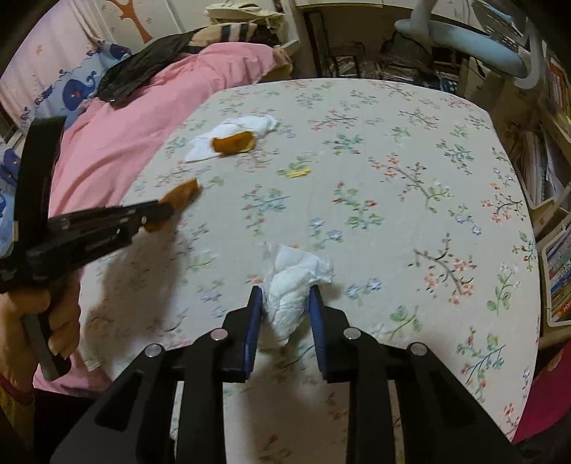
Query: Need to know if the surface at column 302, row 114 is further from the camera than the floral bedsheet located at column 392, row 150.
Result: Yep
